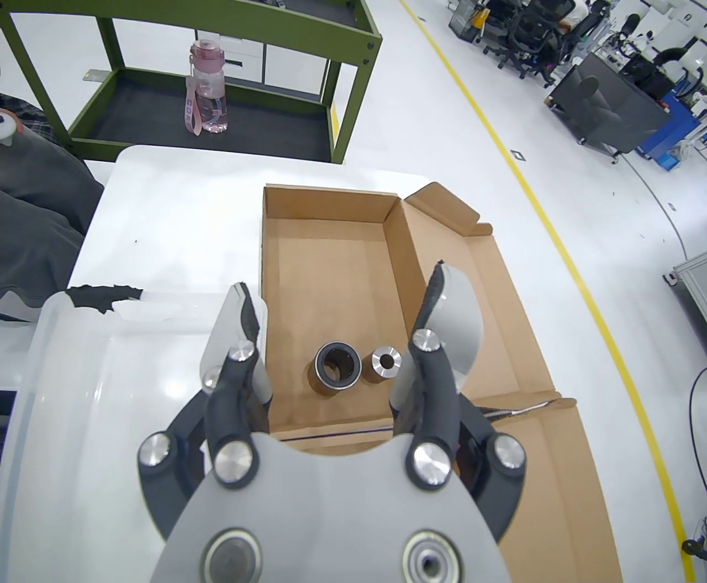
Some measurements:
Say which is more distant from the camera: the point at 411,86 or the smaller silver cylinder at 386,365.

point at 411,86

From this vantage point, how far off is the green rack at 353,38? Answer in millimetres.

459

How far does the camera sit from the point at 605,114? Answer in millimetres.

2290

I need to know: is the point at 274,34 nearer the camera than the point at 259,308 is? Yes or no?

No.

